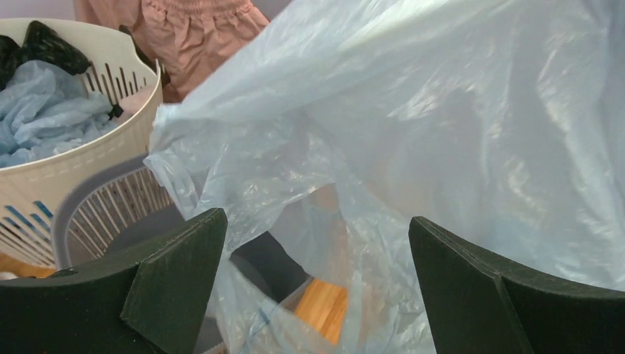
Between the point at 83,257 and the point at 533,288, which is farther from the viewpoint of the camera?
the point at 83,257

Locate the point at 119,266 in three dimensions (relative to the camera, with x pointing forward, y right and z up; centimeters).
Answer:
(7.9, -5.0, -2.2)

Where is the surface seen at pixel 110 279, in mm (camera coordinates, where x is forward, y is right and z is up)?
(69, -45, -22)

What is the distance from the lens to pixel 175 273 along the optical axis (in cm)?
9.9

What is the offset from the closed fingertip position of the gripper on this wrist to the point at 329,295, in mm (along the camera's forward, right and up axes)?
(465, 23, -204)

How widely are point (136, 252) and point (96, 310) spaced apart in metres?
0.03

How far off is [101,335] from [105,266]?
0.02 meters

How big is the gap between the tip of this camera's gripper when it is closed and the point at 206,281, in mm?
54

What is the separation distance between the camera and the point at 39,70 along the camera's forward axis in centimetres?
50.1

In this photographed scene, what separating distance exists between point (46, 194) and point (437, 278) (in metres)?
0.45

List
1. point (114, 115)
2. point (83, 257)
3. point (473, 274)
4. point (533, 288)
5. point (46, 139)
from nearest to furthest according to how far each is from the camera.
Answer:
1. point (533, 288)
2. point (473, 274)
3. point (83, 257)
4. point (46, 139)
5. point (114, 115)

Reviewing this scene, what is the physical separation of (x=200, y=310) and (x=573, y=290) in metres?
0.12

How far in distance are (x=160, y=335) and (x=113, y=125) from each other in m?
0.60

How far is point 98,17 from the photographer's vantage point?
57.1 centimetres

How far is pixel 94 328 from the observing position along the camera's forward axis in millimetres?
64

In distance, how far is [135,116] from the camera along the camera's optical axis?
0.41 meters

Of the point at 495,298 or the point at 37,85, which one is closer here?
the point at 495,298

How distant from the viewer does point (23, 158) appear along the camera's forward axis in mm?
414

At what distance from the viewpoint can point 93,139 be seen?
52.7cm

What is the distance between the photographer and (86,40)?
544 millimetres

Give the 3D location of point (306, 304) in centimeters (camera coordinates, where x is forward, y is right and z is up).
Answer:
(59.5, -2.2, -23.2)

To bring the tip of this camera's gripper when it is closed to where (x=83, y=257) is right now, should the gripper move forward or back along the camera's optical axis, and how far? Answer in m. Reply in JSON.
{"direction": "forward", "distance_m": 0.184}

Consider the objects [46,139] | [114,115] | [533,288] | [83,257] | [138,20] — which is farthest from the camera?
[114,115]

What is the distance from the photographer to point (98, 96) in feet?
1.93

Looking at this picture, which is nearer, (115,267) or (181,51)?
(115,267)

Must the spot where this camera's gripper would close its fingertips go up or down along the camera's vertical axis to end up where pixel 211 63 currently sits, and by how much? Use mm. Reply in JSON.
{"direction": "up", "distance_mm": 217}

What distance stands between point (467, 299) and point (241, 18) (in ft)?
1.61
